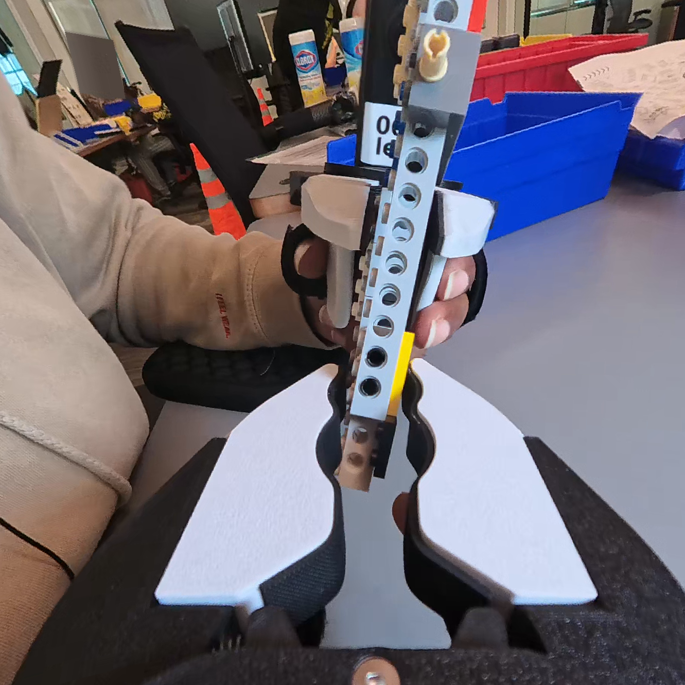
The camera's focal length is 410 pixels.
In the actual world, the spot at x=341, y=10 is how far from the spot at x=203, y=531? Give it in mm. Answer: Roughly 1730 millimetres in a straight line.
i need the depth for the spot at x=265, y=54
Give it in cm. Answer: Somewhere near 321.9 centimetres.
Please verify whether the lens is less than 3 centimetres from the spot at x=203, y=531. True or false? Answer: False.
